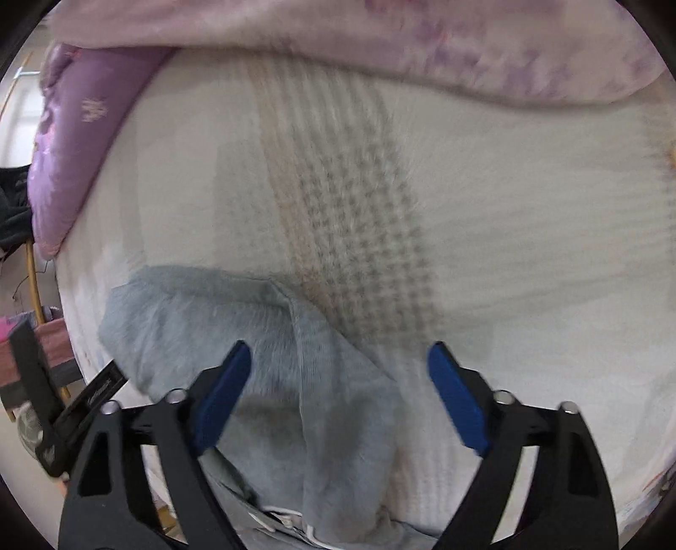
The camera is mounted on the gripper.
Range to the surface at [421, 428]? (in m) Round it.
~0.15 m
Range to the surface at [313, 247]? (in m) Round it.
~0.15 m
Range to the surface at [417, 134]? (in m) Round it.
~0.12 m
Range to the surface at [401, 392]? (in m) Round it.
~0.15 m
